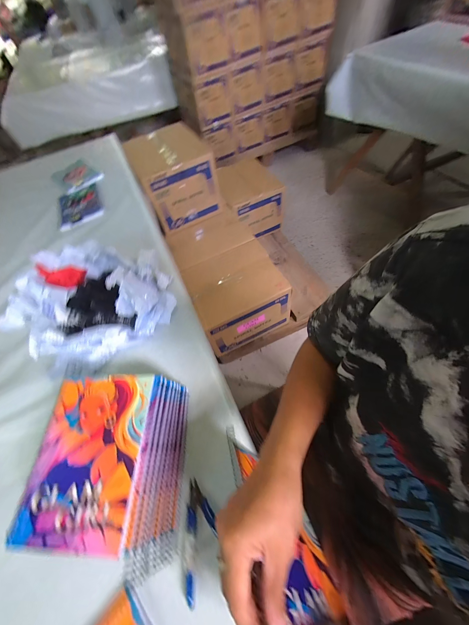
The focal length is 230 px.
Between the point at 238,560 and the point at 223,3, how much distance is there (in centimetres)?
216.1

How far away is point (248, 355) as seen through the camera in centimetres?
127.7

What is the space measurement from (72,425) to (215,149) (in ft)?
8.181

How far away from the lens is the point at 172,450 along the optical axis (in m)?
0.348

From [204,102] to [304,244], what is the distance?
130.9cm

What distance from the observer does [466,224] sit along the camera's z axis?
15.3 centimetres

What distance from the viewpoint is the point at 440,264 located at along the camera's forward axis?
15.8 cm

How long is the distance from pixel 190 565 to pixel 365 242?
1.688 m

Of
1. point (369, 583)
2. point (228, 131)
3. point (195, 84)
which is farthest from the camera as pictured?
point (228, 131)

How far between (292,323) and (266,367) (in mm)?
280

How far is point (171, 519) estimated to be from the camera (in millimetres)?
320

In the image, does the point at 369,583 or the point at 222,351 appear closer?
the point at 369,583

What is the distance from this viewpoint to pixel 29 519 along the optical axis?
27.5cm

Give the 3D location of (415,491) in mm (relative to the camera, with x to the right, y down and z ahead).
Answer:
(166, 164, 209)

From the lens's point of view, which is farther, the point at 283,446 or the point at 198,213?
the point at 198,213

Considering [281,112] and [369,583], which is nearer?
[369,583]

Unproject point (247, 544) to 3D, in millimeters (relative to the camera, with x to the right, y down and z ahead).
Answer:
(10, 184, 181)

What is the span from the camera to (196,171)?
102.7 cm

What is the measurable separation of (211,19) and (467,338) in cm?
217.6

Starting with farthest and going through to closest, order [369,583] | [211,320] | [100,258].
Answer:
[211,320] → [100,258] → [369,583]

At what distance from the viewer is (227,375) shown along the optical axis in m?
1.239

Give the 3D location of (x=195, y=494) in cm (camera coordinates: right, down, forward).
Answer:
(-5.7, 26.6, 33.3)

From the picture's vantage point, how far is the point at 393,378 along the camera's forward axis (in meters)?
0.211
